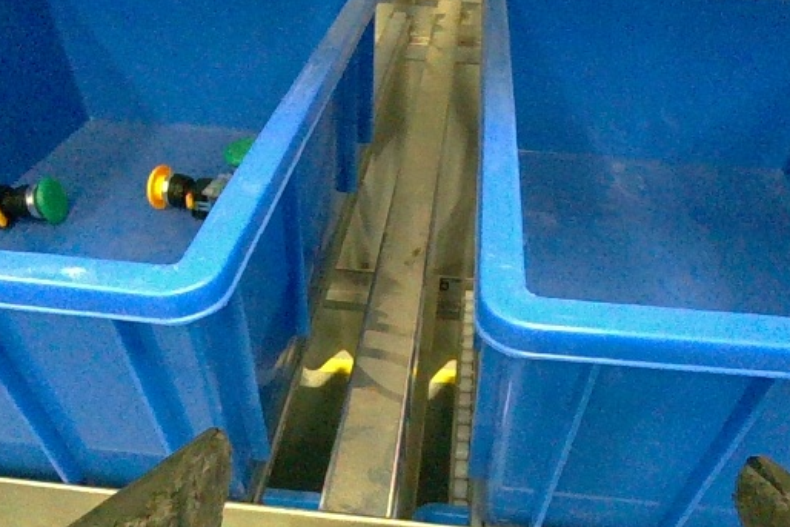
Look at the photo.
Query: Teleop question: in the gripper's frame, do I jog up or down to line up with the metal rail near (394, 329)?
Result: Down.
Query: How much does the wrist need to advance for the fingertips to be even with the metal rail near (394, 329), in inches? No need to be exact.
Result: About 11 in.
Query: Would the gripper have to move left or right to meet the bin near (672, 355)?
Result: Right.
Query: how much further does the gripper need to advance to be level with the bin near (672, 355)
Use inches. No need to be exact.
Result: About 4 in.
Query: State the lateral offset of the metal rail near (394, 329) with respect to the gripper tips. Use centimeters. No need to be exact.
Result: Left 3 cm.
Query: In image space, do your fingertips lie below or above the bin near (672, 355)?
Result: Below.
